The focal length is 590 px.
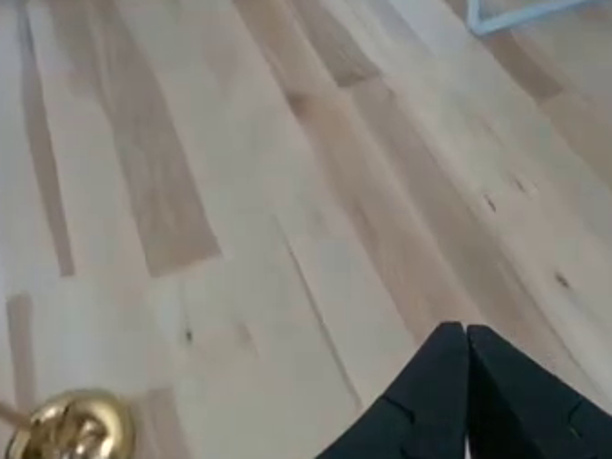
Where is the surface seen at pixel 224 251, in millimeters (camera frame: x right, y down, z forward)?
(-52, 15, 412)

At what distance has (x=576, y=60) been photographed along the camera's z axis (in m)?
0.47

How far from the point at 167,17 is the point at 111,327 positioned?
0.32 meters

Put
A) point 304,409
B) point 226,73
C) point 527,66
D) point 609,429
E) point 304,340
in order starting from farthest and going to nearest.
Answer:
point 226,73 → point 527,66 → point 304,340 → point 304,409 → point 609,429

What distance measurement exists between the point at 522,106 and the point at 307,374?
0.881 feet

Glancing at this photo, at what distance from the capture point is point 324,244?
0.40m

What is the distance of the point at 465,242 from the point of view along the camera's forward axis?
15.07 inches

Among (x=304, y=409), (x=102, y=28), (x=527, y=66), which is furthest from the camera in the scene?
(x=102, y=28)

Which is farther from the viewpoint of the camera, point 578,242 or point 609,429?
point 578,242

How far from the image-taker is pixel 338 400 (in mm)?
331

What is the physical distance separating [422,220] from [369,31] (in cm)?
21.7

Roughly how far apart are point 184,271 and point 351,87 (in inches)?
7.98

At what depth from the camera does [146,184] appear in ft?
1.51

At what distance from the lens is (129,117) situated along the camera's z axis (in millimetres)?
509

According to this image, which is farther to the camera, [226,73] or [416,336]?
[226,73]

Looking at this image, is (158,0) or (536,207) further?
(158,0)

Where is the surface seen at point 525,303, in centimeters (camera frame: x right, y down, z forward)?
(13.5, 4.6, 34.6)

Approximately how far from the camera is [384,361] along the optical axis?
13.45 inches

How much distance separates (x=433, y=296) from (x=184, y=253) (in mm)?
169

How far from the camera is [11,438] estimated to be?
35.0 centimetres

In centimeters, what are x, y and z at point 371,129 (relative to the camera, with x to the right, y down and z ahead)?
(5.2, -7.7, 45.9)

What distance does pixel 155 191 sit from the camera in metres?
0.45

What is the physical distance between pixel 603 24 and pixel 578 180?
7.53 inches
